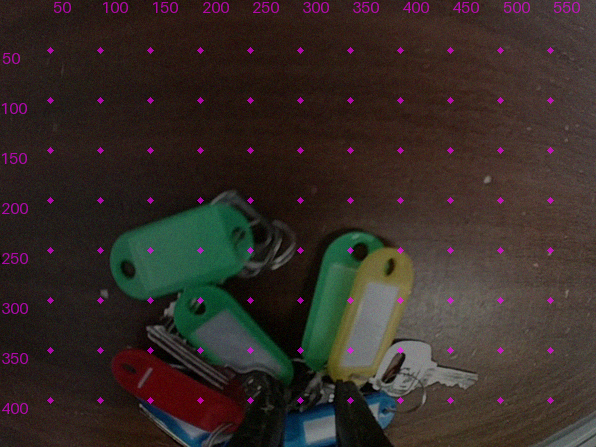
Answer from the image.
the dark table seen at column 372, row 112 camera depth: 3.6 inches.
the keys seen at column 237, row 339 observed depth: 3.7 inches.
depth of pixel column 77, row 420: 3.8 inches.
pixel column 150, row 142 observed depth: 3.3 inches.
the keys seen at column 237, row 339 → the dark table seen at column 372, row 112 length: 3.3 inches.
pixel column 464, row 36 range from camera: 3.6 inches.
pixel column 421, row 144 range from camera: 3.8 inches.
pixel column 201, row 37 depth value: 3.2 inches.
